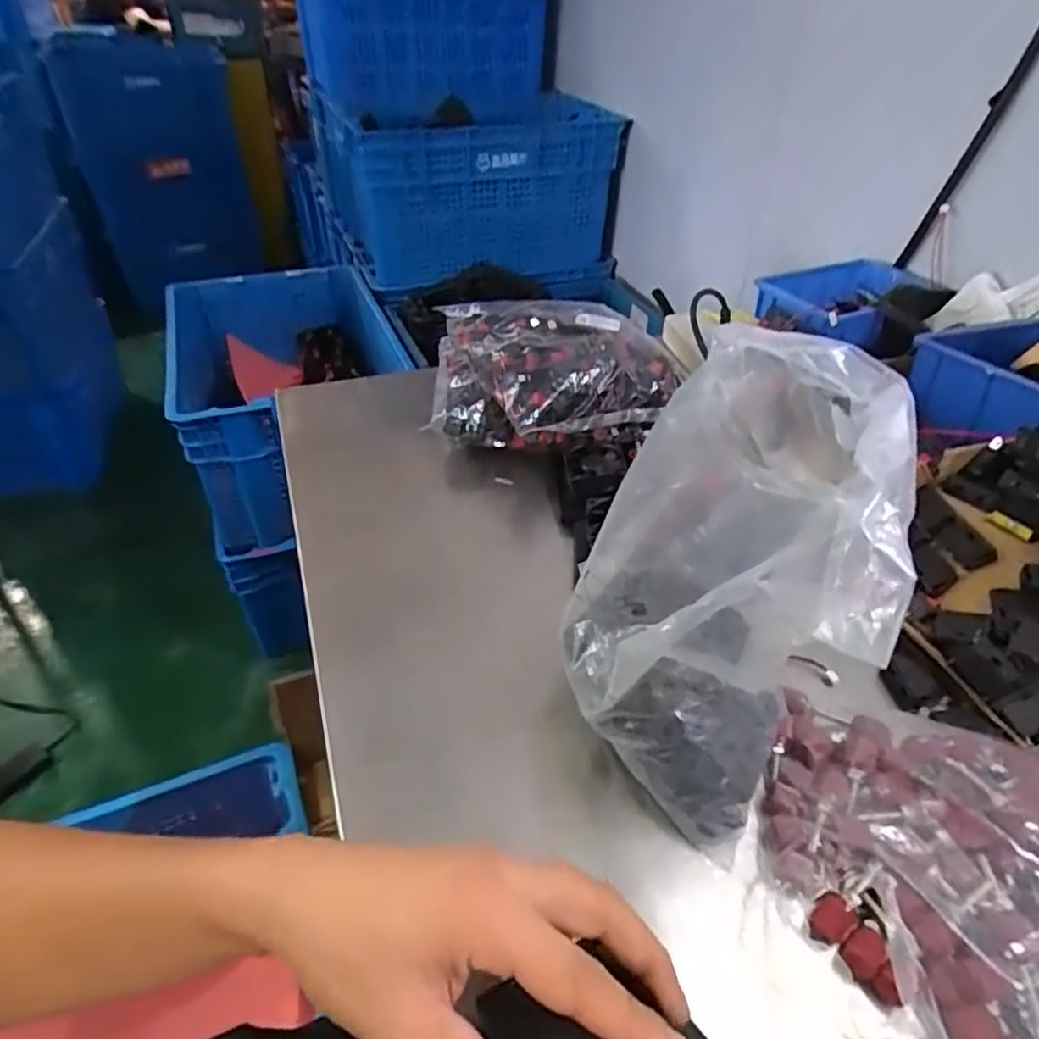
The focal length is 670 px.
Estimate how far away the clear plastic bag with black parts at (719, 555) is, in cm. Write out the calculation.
Endpoints: (879, 361), (656, 804)
True size ≈ 25.4 cm
Size in the image = sqrt((879 - 656)^2 + (804 - 361)^2) = 496 px
Depth = focal length * true size / size in the image = 670 * 25.4 / 496 = 34.3 cm
